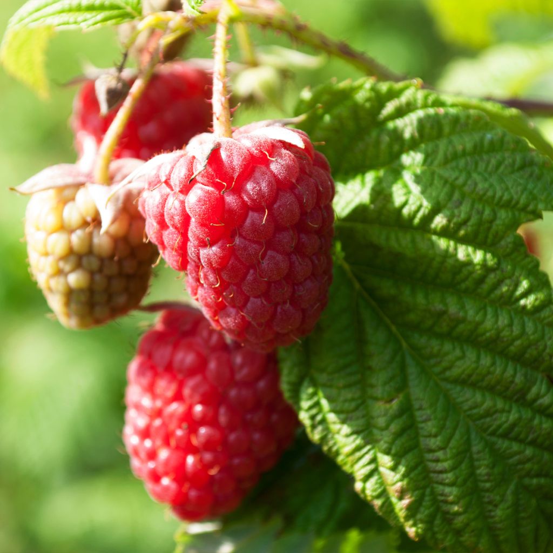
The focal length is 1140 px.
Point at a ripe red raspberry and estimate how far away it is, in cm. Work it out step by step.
Location: (247, 230)
Edges: (206, 134), (294, 340)
Size in pixels = sqrt((294 - 206)**2 + (340 - 134)**2) = 224 px
Real size ~ 2.3 cm
Depth = focal length * real size / size in pixels = 1140 * 2.3 / 224 = 11.7 cm
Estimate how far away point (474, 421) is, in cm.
12.6
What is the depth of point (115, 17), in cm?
12.7
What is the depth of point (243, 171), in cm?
11.5
